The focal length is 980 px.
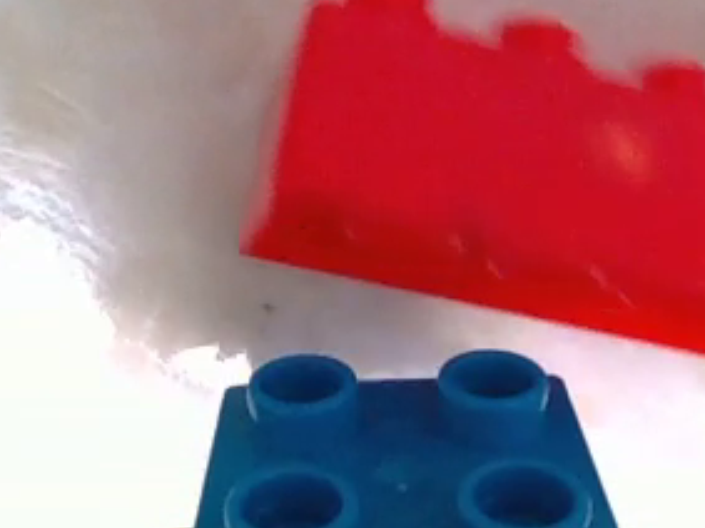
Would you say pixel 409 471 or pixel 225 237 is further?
pixel 225 237

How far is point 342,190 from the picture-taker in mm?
86

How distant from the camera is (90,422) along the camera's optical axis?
0.127 meters

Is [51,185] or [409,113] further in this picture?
[51,185]

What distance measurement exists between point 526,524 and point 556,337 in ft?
0.192

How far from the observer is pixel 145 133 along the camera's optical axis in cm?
11.5

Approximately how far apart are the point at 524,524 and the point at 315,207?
3.3 cm

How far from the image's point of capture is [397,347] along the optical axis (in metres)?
0.128

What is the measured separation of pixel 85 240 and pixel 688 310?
0.069 metres

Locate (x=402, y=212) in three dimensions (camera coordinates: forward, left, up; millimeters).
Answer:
(87, -4, 5)

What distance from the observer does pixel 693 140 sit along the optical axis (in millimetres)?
94

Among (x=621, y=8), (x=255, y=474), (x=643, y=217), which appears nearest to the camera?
(x=255, y=474)

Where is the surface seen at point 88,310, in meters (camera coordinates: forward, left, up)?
(0.122, 0.032, -0.006)

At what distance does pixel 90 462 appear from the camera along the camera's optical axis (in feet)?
0.424

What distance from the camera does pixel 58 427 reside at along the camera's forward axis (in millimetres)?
127

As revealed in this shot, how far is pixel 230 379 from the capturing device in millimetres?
127

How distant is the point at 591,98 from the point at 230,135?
0.044 meters
